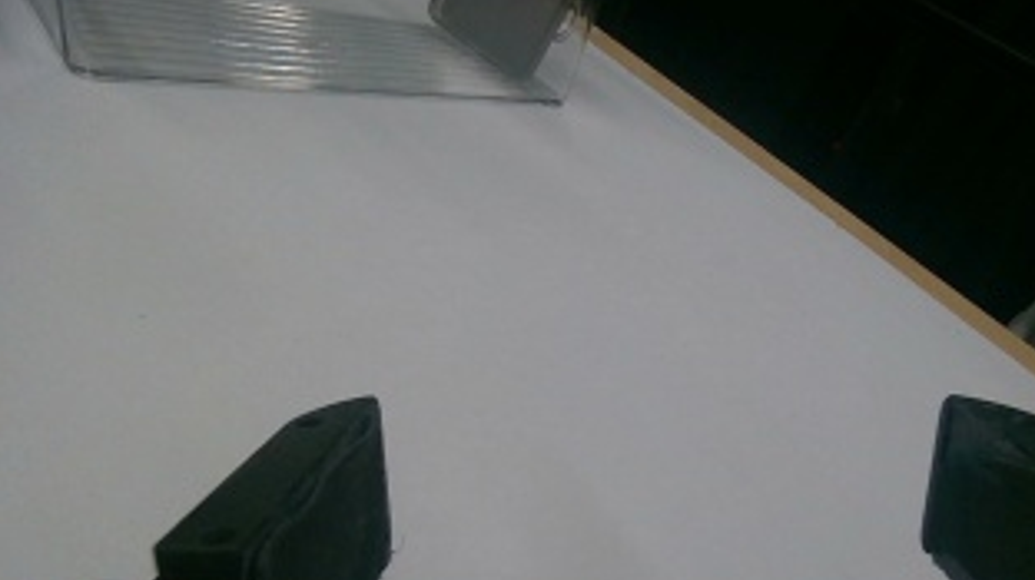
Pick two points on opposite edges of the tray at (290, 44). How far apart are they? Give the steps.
Real size ≈ 23.6 cm
Edges: (61, 48), (552, 48)
Size in the image = 552 - 61 = 491 px
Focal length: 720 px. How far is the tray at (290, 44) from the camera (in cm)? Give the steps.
Depth = focal length * real size / size in the image = 720 * 23.6 / 491 = 34.6 cm
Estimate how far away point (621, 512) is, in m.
0.211
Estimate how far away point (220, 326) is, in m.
0.208
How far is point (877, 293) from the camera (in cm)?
39.7
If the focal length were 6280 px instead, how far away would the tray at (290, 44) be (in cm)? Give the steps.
Depth = focal length * real size / size in the image = 6280 * 23.6 / 491 = 301.8 cm
